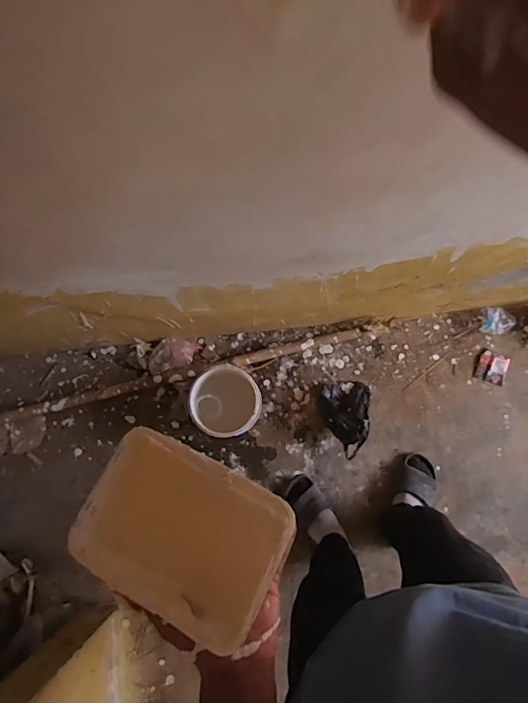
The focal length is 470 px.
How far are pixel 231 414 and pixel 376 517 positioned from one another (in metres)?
0.491

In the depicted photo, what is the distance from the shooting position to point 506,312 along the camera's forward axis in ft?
4.392

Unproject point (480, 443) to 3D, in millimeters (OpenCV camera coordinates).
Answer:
(609, 260, 1308)

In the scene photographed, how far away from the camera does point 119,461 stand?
1.369 ft

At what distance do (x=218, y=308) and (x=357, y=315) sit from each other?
1.416 feet

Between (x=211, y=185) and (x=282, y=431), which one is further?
(x=282, y=431)

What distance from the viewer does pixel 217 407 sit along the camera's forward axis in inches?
48.89

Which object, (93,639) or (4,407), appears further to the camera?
(4,407)

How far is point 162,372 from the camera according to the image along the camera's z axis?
53.19 inches

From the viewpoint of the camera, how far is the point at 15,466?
4.378ft

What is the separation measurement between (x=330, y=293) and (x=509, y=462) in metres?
0.734

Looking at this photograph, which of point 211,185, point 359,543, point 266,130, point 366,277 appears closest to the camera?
point 266,130

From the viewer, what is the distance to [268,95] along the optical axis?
0.424 metres

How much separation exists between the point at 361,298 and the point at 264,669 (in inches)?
33.85

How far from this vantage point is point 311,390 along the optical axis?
134.4 centimetres

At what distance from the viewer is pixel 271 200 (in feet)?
2.003

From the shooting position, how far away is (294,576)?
1195 millimetres

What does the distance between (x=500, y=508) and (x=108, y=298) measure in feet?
3.778

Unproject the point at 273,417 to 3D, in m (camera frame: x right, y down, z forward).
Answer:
(0.026, 0.189, 1.335)

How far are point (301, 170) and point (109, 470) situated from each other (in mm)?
384

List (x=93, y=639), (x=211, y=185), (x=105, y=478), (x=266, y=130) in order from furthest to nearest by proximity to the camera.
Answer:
1. (x=93, y=639)
2. (x=211, y=185)
3. (x=266, y=130)
4. (x=105, y=478)

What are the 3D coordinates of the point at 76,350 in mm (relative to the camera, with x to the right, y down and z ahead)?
(-557, -3, 1386)

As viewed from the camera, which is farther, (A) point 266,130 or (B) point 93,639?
(B) point 93,639
